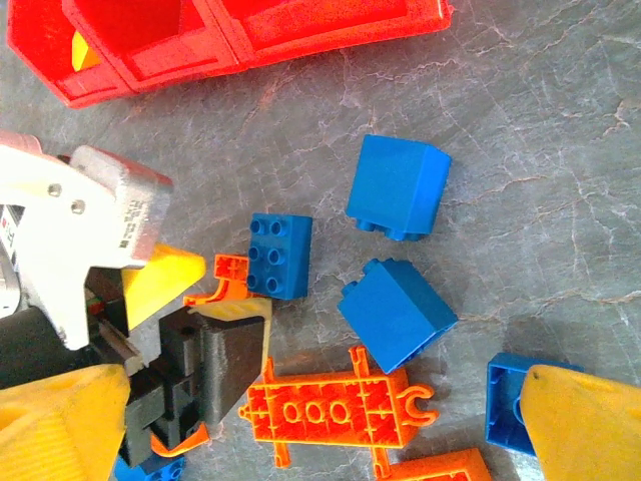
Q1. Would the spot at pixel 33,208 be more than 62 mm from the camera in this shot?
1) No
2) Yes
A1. 2

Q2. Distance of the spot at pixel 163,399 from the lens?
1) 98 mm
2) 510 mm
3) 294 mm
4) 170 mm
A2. 4

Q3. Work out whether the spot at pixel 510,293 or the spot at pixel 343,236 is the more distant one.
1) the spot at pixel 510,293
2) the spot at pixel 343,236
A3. 2

